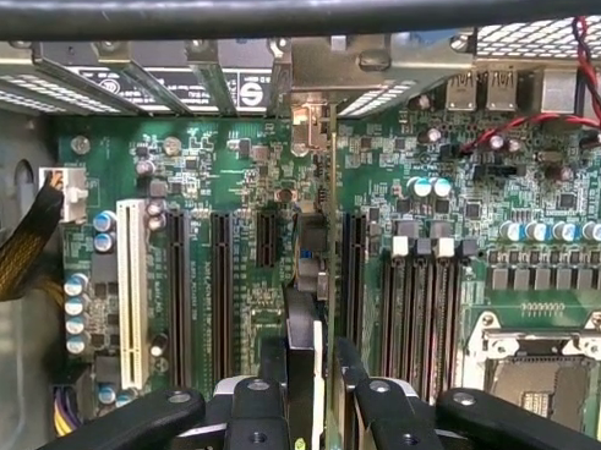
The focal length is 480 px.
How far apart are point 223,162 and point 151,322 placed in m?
0.083

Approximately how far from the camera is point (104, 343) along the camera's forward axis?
222 millimetres

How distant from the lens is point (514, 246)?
0.236 m

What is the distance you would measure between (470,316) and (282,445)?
0.176 meters

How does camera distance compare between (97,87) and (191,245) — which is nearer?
(97,87)

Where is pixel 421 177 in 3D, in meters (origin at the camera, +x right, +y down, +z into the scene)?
(0.055, -0.022, 0.224)

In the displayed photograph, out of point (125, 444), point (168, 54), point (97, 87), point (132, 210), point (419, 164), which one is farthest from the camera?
point (419, 164)

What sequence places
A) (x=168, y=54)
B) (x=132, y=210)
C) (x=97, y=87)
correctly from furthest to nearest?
(x=132, y=210), (x=97, y=87), (x=168, y=54)

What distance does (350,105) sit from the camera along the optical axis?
0.558ft

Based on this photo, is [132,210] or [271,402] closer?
[271,402]

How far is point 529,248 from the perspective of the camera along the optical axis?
0.237m

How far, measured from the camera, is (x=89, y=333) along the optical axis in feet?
0.725

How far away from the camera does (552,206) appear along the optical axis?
23.6 cm

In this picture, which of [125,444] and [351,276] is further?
[351,276]

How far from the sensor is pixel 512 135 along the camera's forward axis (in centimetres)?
22.9

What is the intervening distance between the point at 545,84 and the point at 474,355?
126 millimetres

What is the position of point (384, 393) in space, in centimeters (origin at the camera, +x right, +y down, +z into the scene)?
(1.9, 3.9, 11.2)

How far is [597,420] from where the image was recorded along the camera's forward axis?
25.0cm

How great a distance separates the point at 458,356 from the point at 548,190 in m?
0.091

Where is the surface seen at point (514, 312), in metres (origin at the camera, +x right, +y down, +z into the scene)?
(0.104, 0.043, 0.240)

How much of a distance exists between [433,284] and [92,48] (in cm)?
17.9

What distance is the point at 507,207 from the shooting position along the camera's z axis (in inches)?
9.22

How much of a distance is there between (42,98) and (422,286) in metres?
0.179
